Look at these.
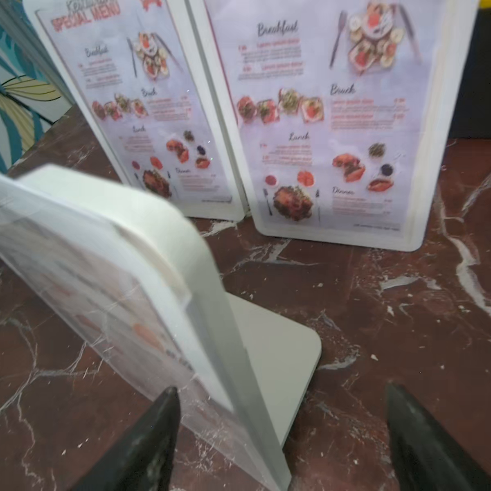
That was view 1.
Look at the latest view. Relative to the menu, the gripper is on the left.
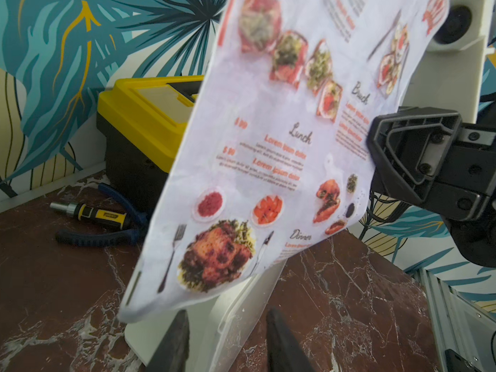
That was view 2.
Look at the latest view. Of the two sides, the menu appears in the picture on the right.
